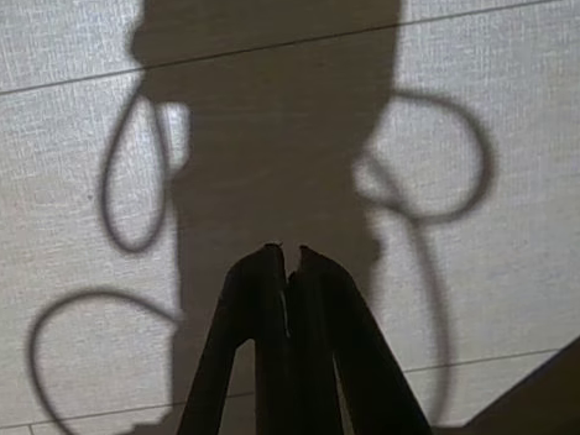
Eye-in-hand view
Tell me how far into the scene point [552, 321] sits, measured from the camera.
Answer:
Around 48.3 cm.
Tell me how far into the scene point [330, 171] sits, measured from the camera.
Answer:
Around 44.6 cm.
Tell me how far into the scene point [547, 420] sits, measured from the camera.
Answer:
Around 50.3 cm.
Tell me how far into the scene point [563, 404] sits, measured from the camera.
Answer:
Around 50.0 cm.
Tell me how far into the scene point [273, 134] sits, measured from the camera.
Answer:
Around 43.7 cm.
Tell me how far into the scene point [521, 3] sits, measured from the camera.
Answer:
Around 42.8 cm.
